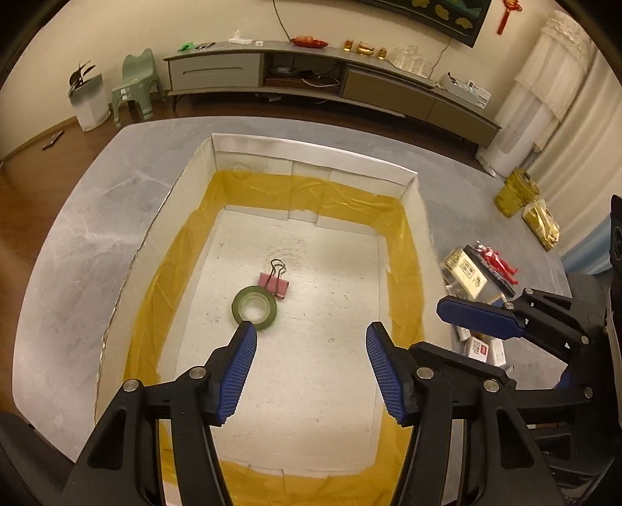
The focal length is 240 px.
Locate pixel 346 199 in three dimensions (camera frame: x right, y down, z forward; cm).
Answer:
(4.1, -7.5, 26.9)

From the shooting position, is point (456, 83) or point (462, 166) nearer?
point (462, 166)

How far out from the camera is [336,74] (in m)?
1.237

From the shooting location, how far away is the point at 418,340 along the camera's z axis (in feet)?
0.602

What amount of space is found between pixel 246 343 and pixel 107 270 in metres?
0.287

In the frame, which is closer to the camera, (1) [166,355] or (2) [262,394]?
(1) [166,355]

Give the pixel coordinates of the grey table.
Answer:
(78, 234)

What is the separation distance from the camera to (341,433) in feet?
0.660

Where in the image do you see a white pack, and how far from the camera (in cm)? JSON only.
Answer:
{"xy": [467, 271], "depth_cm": 29.4}

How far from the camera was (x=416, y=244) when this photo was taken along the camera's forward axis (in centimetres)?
21.2

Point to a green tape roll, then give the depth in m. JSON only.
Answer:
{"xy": [255, 308], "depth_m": 0.244}

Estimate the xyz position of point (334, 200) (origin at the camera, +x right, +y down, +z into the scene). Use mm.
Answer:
(28, -75, 272)

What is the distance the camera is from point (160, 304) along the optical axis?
0.569 feet

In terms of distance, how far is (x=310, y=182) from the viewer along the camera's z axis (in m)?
0.254

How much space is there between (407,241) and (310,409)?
0.200m

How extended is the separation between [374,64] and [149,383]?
1617 mm

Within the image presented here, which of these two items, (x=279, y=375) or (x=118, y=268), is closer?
(x=279, y=375)

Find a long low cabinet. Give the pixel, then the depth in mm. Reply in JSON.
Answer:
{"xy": [311, 70], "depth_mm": 1179}

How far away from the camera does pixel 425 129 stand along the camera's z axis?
1.461 meters

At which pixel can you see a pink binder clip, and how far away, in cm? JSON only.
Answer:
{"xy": [275, 282], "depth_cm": 25.9}

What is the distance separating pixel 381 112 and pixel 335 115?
0.356 metres

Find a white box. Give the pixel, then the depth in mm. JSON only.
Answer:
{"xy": [311, 164], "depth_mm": 227}

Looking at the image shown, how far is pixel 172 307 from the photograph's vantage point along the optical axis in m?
0.199
